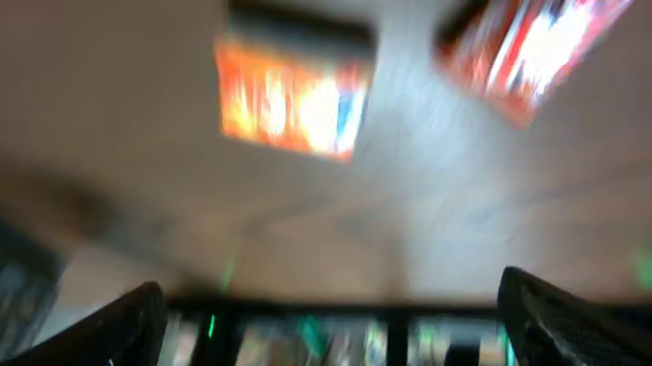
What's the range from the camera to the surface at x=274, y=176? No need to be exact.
Roughly 24 centimeters from the viewpoint.
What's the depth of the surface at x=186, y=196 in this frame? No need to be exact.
Depth: 28 centimeters.
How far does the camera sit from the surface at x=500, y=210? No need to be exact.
Roughly 23 centimeters.
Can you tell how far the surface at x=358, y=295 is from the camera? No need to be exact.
37 centimeters.
